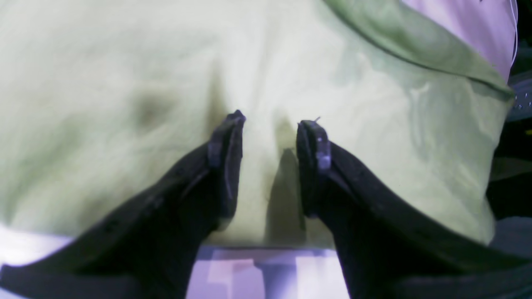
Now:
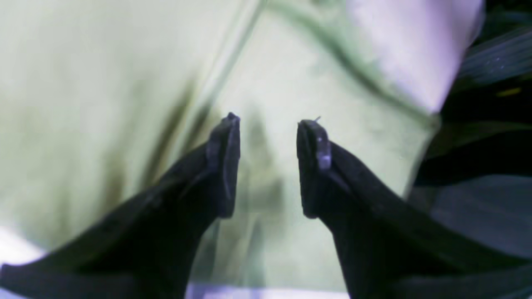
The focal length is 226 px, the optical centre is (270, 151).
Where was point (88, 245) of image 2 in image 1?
on the gripper
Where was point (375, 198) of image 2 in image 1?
on the gripper
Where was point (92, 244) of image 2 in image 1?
on the gripper
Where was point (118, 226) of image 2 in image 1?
on the gripper
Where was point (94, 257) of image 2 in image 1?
on the gripper
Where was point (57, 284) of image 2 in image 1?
on the gripper
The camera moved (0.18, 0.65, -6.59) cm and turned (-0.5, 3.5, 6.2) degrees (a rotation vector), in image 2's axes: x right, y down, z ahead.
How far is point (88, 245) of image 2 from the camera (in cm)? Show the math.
Match in image 1: it moves with the camera, so can't triangulate
Estimated depth ≈ 5.1 cm
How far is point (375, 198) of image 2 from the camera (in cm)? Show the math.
Match in image 1: it moves with the camera, so can't triangulate
Estimated depth ≈ 6.5 cm
